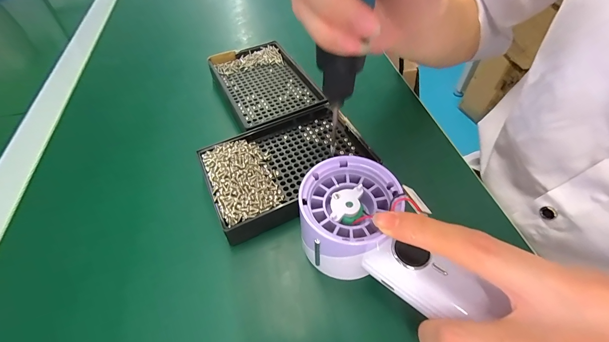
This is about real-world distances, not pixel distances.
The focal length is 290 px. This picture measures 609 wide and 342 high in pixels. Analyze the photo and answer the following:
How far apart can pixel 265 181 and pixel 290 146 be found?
0.156 ft

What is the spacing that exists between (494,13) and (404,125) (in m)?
0.14

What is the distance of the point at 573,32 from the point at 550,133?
0.07m

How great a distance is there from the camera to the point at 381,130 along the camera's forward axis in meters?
0.38

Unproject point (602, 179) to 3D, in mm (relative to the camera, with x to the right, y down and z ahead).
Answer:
(216, 6, 208)

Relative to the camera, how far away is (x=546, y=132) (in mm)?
225

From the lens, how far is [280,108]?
0.968 ft

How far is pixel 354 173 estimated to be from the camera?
195 millimetres

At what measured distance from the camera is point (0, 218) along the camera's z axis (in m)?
0.29

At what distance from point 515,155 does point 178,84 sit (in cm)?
58.2

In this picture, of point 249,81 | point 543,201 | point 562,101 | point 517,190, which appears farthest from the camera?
point 249,81

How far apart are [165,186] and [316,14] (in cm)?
49.7

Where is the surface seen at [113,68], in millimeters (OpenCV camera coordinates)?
(-293, -158, 440)

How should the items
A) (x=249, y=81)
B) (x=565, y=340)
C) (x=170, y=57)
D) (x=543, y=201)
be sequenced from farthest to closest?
(x=170, y=57) > (x=249, y=81) > (x=543, y=201) > (x=565, y=340)

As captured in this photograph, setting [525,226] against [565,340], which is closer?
[565,340]

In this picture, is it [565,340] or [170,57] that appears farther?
[170,57]

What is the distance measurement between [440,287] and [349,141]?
0.14 metres

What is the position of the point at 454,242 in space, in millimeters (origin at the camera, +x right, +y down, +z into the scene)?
(70, 34, 135)

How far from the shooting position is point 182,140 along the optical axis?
0.60 meters

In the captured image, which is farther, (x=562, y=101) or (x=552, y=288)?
(x=562, y=101)

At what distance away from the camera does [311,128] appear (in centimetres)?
27.3

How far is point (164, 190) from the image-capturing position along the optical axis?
542 mm

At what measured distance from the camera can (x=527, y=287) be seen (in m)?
0.12
